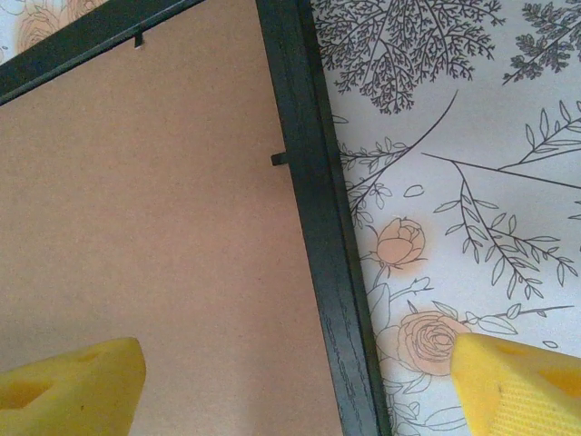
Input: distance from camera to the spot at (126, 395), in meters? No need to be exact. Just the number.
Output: 0.09
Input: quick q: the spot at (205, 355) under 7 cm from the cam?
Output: No
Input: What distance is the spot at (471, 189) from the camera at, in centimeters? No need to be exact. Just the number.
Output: 12
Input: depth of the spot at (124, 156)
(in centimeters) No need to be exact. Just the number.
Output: 17
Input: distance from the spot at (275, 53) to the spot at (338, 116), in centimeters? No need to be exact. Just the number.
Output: 3
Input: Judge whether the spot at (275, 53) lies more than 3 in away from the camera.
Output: Yes
